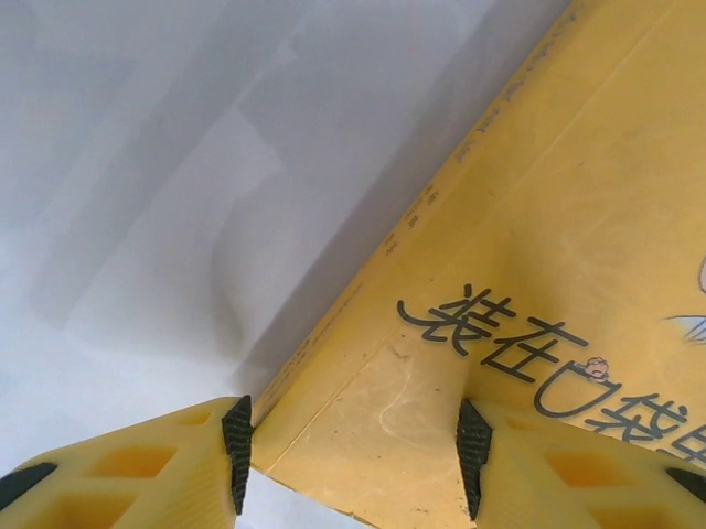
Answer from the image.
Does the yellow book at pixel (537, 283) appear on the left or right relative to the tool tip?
The answer is right.

